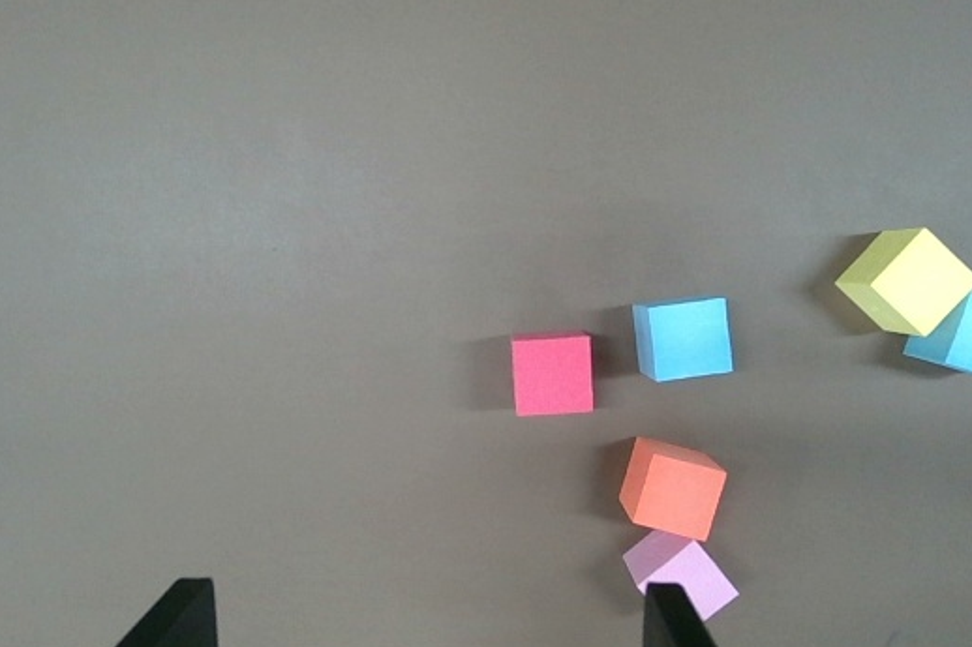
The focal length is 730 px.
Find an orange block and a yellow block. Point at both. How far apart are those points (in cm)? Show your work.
Orange block: at (670, 490), depth ≈ 58.1 cm
Yellow block: at (909, 280), depth ≈ 56.7 cm
Difference in the image plane ≈ 24.9 cm
Depth difference = 58.1 - 56.7 = 1.4 cm
Straight-line distance = sqrt(difference in the image plane^2 + depth difference^2) = sqrt(24.9^2 + 1.4^2) = 24.9 cm
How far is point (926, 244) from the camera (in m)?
0.564
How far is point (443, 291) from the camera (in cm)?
62.5
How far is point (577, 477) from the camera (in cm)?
64.3
